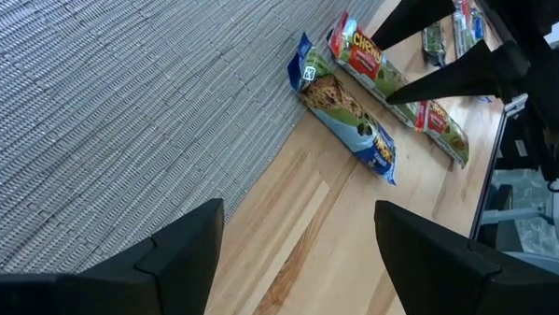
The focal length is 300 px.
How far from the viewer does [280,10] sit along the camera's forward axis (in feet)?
0.649

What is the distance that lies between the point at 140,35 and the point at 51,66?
0.039m

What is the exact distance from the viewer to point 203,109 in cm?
15.7

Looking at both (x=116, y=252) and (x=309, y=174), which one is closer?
(x=116, y=252)

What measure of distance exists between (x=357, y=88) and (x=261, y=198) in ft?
0.421

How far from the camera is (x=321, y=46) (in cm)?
22.1

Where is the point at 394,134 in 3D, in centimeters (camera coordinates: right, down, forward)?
(10.5, -2.1, 27.7)

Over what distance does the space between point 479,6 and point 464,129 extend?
0.203 meters

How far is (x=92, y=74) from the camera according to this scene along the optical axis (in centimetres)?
12.6

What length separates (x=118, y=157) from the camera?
12.9cm

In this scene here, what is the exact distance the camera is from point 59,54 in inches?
4.66

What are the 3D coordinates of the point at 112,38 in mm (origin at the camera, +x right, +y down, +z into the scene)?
(-73, -52, 131)

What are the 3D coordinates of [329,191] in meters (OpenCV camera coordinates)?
(0.036, 0.024, 0.216)

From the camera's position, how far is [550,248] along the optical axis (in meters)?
1.698

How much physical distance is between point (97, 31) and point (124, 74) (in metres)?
0.020

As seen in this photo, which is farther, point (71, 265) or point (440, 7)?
point (440, 7)

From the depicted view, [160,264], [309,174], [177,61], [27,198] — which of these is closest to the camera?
[160,264]

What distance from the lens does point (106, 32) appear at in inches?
5.12

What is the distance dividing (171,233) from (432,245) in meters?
0.065

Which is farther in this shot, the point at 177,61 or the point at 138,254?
the point at 177,61

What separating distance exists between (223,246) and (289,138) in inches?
3.08

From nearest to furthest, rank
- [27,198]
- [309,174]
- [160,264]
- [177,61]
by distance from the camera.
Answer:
1. [160,264]
2. [27,198]
3. [177,61]
4. [309,174]

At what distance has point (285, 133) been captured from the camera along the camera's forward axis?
193 millimetres
